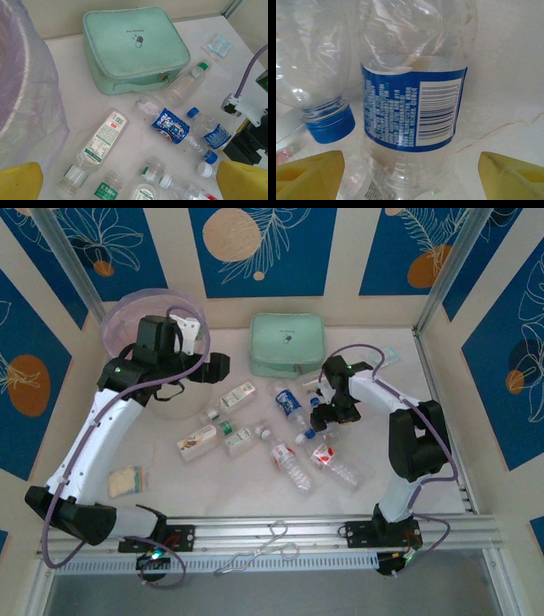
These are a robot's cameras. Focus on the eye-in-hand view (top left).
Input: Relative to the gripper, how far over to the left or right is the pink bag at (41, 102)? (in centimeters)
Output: 6.9 to the left
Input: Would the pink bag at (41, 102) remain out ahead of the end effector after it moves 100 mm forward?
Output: no
